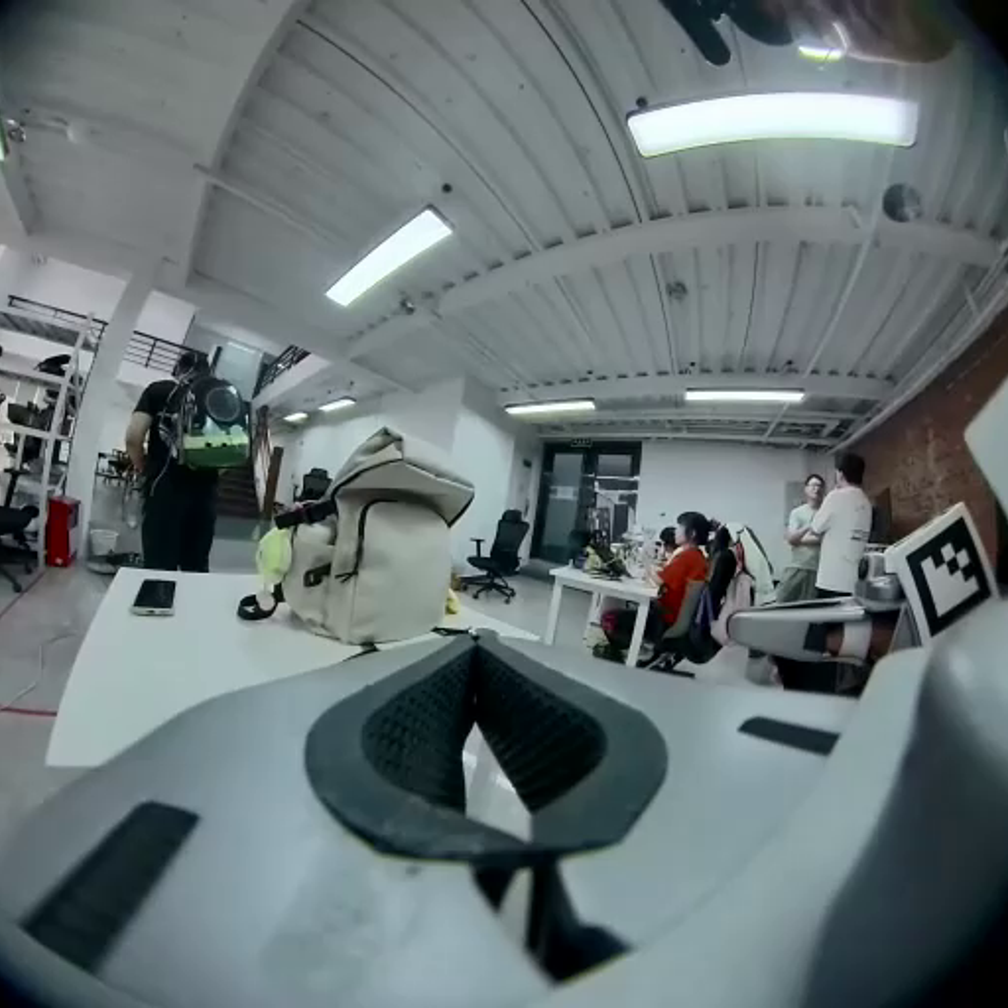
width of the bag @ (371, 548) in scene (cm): 40.2
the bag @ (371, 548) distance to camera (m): 0.492
